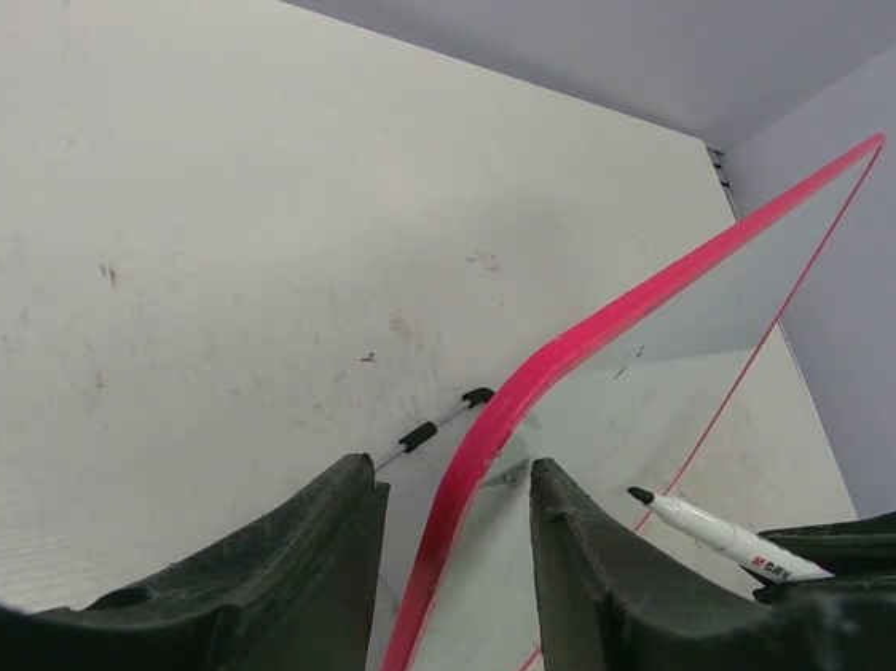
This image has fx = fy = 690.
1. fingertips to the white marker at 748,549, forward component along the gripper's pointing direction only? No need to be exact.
13 millimeters.
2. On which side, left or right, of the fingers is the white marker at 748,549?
Right.
